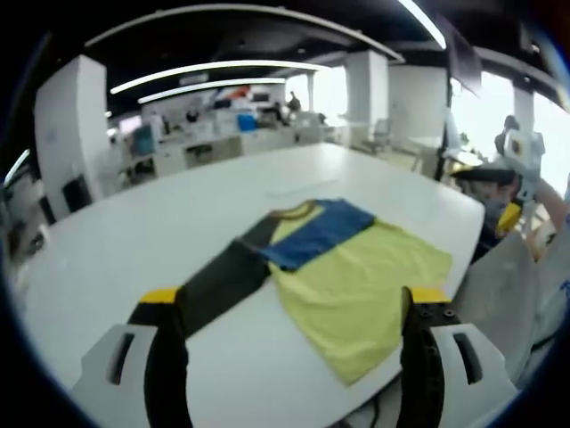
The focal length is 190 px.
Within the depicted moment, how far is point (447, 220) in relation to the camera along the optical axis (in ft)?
1.504

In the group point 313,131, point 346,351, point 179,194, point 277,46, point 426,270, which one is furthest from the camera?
point 277,46

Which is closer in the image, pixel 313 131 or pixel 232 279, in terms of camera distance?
pixel 232 279

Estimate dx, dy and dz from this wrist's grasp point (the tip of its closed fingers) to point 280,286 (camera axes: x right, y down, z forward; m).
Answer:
(-0.018, 0.086, 0.189)

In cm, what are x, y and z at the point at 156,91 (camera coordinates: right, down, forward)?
(-450.5, -389.0, 415.2)

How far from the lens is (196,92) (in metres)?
4.935

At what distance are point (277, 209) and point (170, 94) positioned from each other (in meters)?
6.828

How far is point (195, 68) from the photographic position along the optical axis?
11.300 ft

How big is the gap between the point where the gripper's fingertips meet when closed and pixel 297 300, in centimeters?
19.5

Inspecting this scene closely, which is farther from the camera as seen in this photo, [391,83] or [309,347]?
[391,83]

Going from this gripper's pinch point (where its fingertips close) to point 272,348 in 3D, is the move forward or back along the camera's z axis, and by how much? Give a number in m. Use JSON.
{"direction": "forward", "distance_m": 0.095}

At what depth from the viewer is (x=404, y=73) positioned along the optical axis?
11.131 feet

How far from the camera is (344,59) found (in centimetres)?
397.0

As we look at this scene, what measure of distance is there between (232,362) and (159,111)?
7096mm

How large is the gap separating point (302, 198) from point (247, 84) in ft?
21.573

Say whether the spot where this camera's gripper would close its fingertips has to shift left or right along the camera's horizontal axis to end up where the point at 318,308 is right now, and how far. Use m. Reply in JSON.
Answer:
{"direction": "right", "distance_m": 0.046}

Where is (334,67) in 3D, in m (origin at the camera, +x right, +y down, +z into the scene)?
(1.258, -4.179, 4.368)

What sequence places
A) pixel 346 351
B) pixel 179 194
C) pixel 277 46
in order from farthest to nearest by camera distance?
pixel 277 46 → pixel 179 194 → pixel 346 351

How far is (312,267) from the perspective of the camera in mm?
361

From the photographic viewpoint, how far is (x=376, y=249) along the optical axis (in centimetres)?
39.1

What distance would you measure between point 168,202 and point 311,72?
21.442 feet

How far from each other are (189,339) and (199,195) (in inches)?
21.60

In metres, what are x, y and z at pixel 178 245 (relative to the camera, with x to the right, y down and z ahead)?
(-0.289, 0.094, 0.415)

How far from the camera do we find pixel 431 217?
0.482 metres

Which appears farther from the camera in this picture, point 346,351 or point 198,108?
point 198,108

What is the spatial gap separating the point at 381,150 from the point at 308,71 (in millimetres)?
3973

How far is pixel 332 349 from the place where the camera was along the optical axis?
21.0 centimetres
